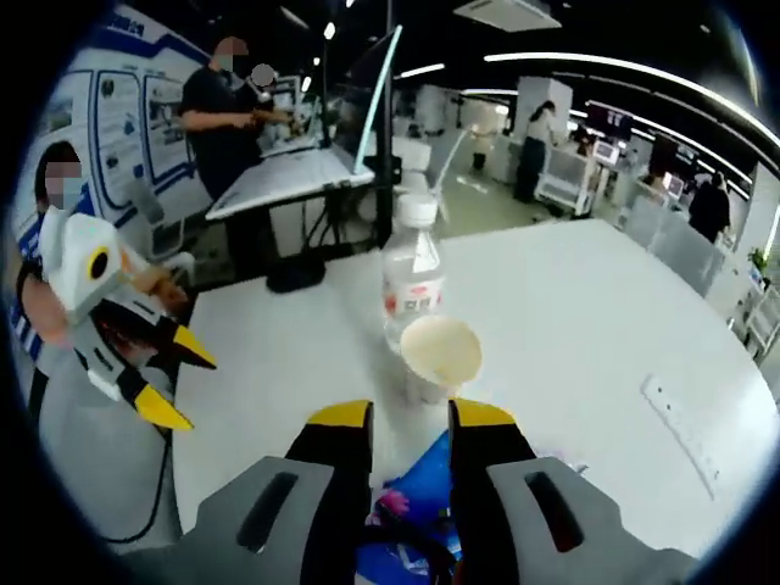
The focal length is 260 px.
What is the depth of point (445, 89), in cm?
361.3
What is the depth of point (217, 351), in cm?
27.1
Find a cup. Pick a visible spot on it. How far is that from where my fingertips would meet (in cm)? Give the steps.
Where the fingertips would meet: pixel (424, 389), depth ≈ 12.8 cm
Cup: pixel (439, 352), depth ≈ 22.3 cm
Forward = object depth − fingertip depth = 22.3 − 12.8 = 9.5 cm
Right of the fingertips ≈ 2.1 cm
Down from the fingertips ≈ 0.6 cm
Straight-line distance = √(forward² + right² + down²) = √(9.5² + 2.1² + 0.6²) = 9.7 cm
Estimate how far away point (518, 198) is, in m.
3.053
